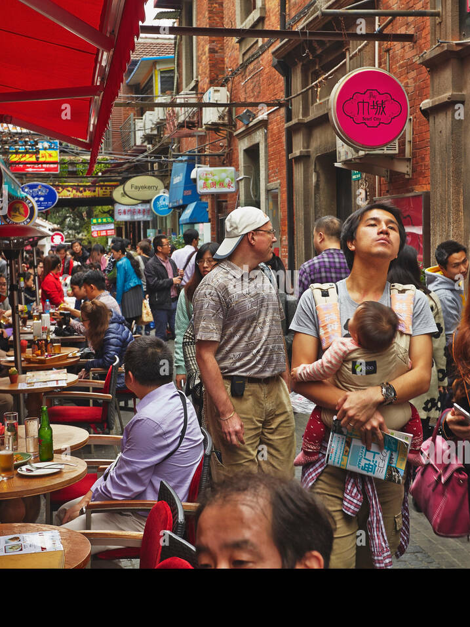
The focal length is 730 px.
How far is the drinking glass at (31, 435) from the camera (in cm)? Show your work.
Edge pixels: (33, 416), (33, 459)
Physical size ≈ 28.7 cm
Size in the image = 459 - 416 = 43 px
Distance = focal length × physical size / size in the image = 730 × 28.7 / 43 = 487.2 cm
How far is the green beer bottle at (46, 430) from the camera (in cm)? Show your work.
Edge pixels: (44, 405), (46, 461)
Physical size ≈ 37.1 cm
Size in the image = √((46 - 44)² + (461 - 405)²) = 56 px
Distance = focal length × physical size / size in the image = 730 × 37.1 / 56 = 483.6 cm
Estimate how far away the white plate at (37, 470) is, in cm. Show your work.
Edge pixels: (16, 471), (64, 466)
Physical size ≈ 29.5 cm
Size in the image = √((64 - 16)² + (471 - 466)²) = 48 px
Distance = focal length × physical size / size in the image = 730 × 29.5 / 48 = 448.6 cm
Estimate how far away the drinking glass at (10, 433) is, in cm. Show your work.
Edge pixels: (10, 411), (10, 450)
Physical size ≈ 25.6 cm
Size in the image = 450 - 411 = 39 px
Distance = focal length × physical size / size in the image = 730 × 25.6 / 39 = 479.2 cm
